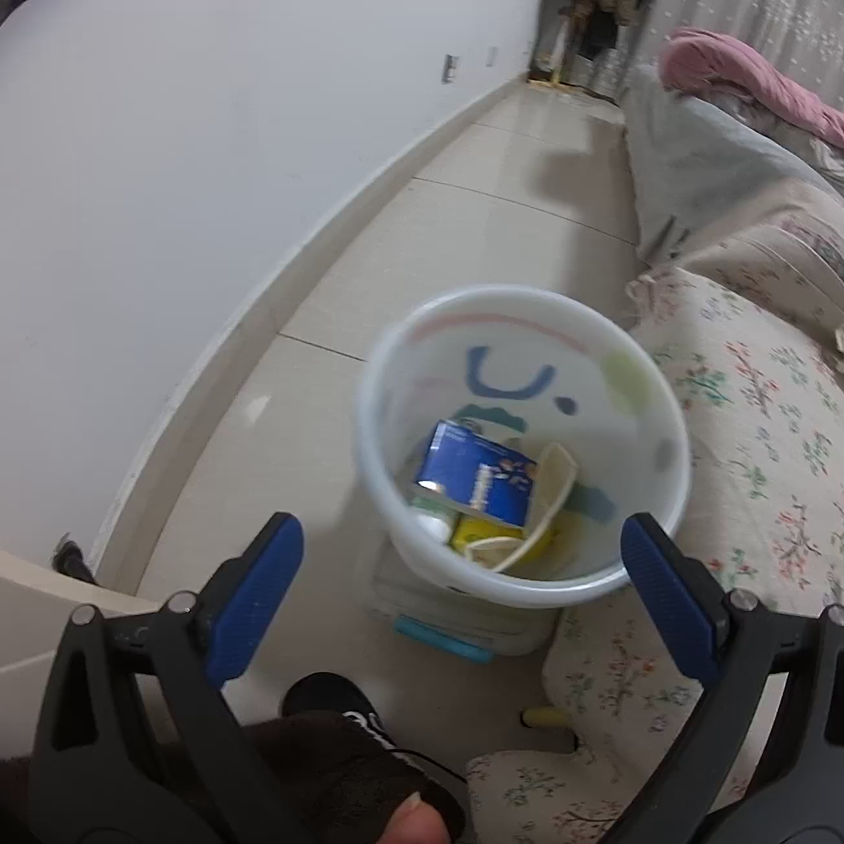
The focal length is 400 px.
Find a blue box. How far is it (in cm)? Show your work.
Location: (475, 476)
Edge pixels: (464, 512), (493, 441)
Span in pixels = √((493 - 464)² + (512 - 441)²) = 77 px
Physical span ≈ 6.1 cm
Depth = focal length × physical span / span in pixels = 400 × 6.1 / 77 = 31.7 cm
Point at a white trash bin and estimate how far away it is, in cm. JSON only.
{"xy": [522, 358], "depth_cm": 29.2}
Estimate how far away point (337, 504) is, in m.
0.464
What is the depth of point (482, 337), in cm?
27.2
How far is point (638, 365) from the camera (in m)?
0.235
